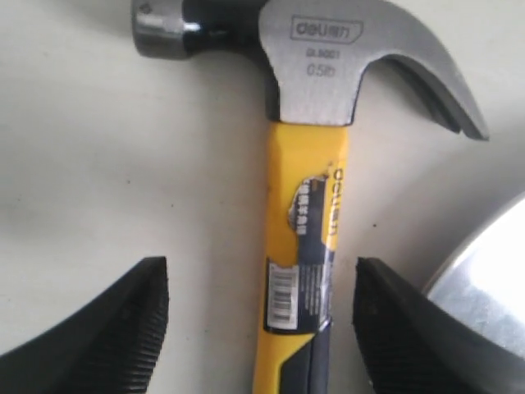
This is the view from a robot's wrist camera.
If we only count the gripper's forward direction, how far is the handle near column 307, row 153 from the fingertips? 15 mm
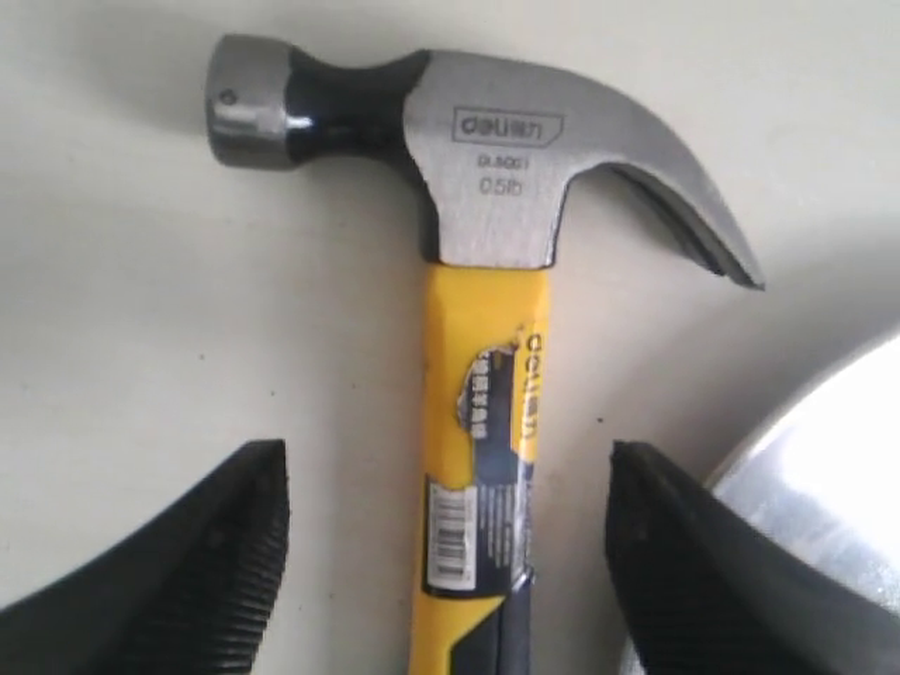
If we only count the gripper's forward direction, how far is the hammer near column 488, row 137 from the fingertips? 24 mm
